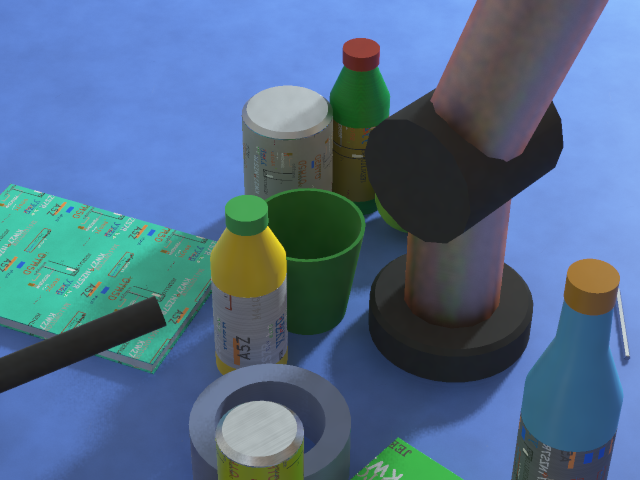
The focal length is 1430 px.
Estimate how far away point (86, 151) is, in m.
1.29
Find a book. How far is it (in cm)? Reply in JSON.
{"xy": [96, 272], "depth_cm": 114.6}
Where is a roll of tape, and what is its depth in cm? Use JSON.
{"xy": [289, 391], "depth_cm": 100.6}
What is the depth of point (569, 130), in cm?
131.9
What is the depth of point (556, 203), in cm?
123.6
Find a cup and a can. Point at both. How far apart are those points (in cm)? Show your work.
Cup: at (316, 236), depth ≈ 112.8 cm
Can: at (287, 141), depth ≈ 112.7 cm
Difference across the image ≈ 7.9 cm
Depth difference = 112.8 − 112.7 = 0.1 cm
Straight-line distance = √(difference across the image² + depth difference²) = √(7.9² + 0.1²) = 7.9 cm
